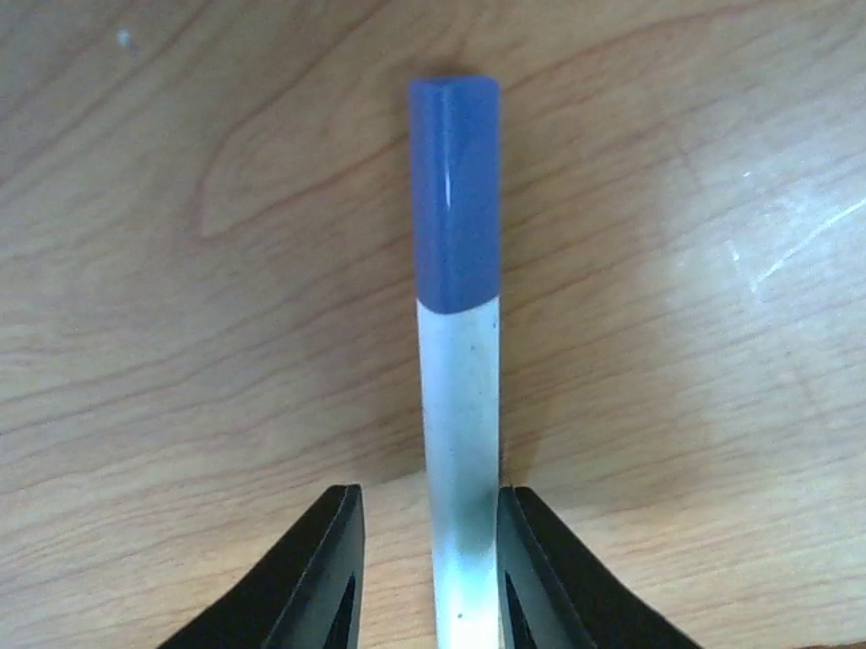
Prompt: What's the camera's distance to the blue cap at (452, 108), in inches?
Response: 2.6 inches

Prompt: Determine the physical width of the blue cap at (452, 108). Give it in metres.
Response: 0.012 metres

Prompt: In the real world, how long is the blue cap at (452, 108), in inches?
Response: 1.2 inches

